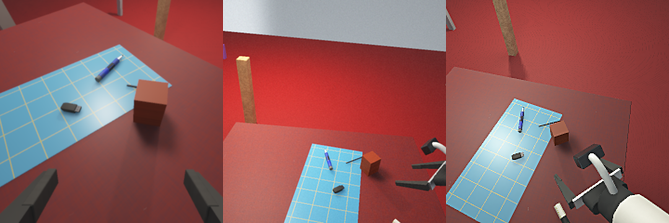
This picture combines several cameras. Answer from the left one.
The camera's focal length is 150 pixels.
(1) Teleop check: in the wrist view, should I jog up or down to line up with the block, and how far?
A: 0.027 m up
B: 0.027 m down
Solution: A
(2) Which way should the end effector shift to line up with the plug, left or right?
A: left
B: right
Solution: A
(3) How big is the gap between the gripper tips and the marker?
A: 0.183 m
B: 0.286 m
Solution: B
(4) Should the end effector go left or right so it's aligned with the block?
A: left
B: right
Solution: B
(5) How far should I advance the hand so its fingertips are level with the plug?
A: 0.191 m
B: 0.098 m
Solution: A
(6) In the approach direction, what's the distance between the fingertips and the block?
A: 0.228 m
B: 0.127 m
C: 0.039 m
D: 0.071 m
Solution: B
